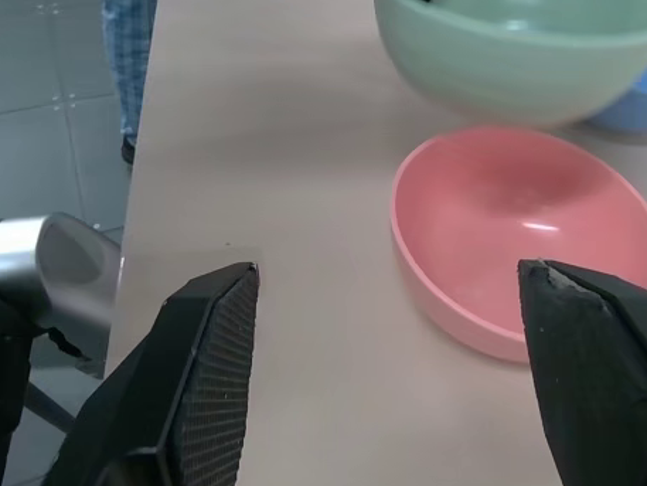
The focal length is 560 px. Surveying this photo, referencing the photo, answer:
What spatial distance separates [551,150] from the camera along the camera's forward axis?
0.290m

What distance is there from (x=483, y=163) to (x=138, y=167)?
20.1 centimetres

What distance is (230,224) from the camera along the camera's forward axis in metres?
0.313

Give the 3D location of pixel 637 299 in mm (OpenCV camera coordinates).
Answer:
(42, 8, 74)

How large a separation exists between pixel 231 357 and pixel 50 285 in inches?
15.05

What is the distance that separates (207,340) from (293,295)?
0.709 feet

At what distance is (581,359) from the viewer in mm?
76

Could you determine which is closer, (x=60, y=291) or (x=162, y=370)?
(x=162, y=370)

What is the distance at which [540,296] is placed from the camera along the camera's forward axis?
9.1cm

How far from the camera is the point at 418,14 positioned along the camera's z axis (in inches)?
9.42

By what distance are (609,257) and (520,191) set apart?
0.058m

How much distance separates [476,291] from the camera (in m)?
0.293

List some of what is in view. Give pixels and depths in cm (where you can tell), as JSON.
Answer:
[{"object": "pink bowl", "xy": [531, 220], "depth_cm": 31.1}, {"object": "raised green bowl", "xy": [525, 26]}]

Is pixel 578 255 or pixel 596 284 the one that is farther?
pixel 578 255

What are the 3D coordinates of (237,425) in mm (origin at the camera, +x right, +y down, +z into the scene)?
(-13, 27, 83)

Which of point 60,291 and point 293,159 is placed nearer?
point 293,159

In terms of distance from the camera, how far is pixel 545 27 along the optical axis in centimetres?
32.1

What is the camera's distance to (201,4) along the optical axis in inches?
17.48
